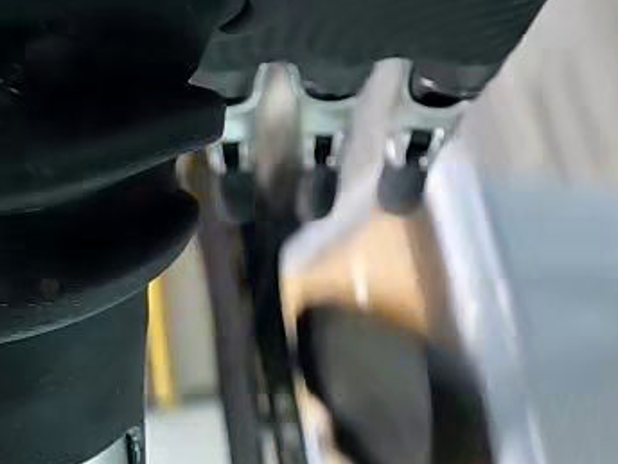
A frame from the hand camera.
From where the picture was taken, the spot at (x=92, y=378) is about 0.065 m away.
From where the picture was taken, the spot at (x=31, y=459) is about 0.063 m away.
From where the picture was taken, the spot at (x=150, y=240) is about 0.063 m away.
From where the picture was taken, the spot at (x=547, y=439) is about 0.426 m away.
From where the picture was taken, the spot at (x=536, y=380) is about 0.436 m away.
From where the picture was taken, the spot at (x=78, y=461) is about 0.067 m away.
